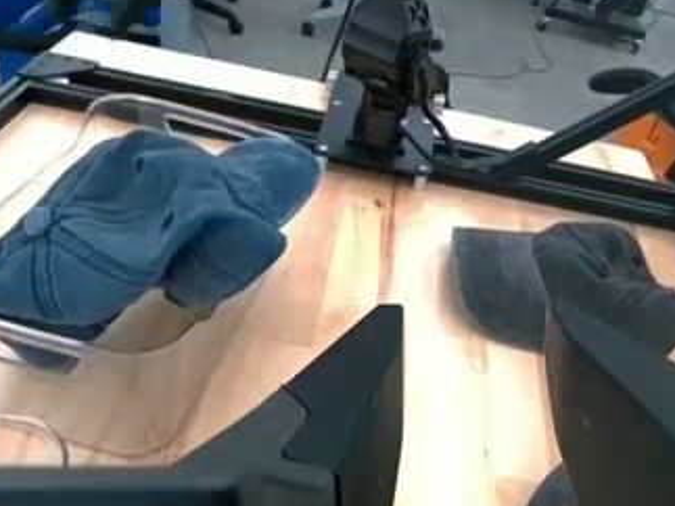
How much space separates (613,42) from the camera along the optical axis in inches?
142.21

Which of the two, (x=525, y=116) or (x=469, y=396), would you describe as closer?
(x=469, y=396)

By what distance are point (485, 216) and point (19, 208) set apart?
0.432m

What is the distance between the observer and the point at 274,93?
2.707ft

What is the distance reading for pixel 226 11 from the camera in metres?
3.138

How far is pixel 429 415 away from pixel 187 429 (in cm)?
16.5

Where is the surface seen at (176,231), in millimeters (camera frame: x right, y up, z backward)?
(-88, 13, -389)

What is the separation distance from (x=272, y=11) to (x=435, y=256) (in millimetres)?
3007

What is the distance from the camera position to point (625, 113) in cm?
65.7

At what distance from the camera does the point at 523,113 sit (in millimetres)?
2735

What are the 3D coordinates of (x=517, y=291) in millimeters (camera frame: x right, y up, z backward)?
(152, -32, -559)

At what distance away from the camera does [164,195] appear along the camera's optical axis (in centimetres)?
42.1

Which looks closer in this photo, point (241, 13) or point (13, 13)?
point (13, 13)

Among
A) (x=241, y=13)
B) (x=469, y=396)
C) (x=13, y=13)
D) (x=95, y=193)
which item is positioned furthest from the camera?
(x=241, y=13)

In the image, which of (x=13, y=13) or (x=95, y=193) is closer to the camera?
(x=95, y=193)

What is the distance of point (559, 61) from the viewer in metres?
3.255

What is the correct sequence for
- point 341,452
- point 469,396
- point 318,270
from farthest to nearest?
1. point 318,270
2. point 469,396
3. point 341,452

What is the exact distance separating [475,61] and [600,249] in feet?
8.712

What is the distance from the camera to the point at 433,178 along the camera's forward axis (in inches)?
28.79

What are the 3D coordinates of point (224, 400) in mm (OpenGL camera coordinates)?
(-75, -100, -477)

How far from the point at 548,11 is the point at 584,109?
1.097 meters

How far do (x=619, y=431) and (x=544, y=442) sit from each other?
17.35 inches

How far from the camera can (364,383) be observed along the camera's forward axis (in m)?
0.077
